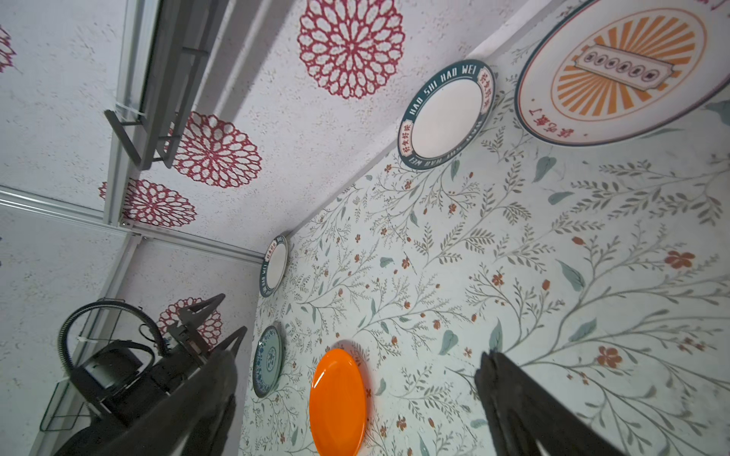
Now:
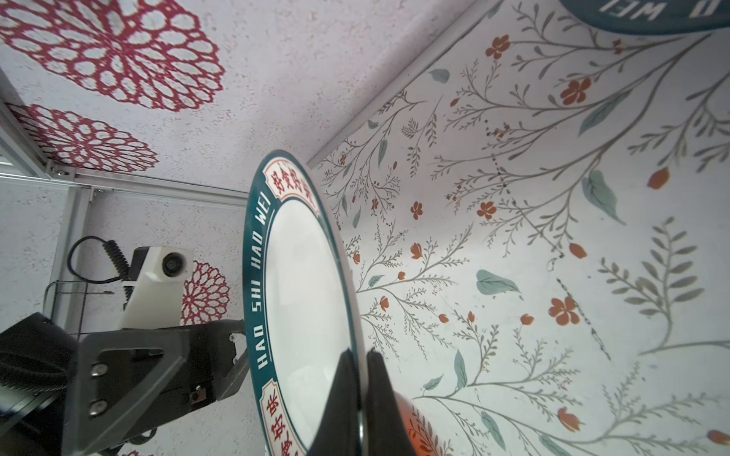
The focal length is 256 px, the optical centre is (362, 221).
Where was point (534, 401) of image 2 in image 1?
[398, 304]
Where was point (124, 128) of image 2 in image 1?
[186, 196]
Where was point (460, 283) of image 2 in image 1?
[374, 266]
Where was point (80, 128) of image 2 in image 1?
[159, 194]
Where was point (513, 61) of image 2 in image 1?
[392, 174]
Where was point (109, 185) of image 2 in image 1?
[152, 235]
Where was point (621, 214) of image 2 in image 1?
[418, 224]
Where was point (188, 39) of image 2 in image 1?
[248, 154]
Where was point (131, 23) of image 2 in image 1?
[224, 147]
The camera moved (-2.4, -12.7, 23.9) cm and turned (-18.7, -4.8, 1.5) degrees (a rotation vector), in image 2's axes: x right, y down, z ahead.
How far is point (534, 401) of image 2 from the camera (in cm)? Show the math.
Match in image 1: (398, 304)
Lens distortion: small, but non-square pixels can throw off triangulation
Estimated depth: about 17.1 cm
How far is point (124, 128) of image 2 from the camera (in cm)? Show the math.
Match in image 1: (186, 196)
Lens distortion: small
Corrected for the turn = (186, 196) rotated by (18.7, 4.8, -1.5) degrees = (201, 114)
Disparity in x = 201 - 124 = 77 px
Pixels from centre = 201 - 362 = -161 px
Depth = (focal length * move right - pixels from centre * move ahead) / disparity = (256 * (-2.4) - (-161) * 23.9) / 77 = (-614.4 - (-3847.9)) / 77 = 3233.5 / 77 = 42.0 cm
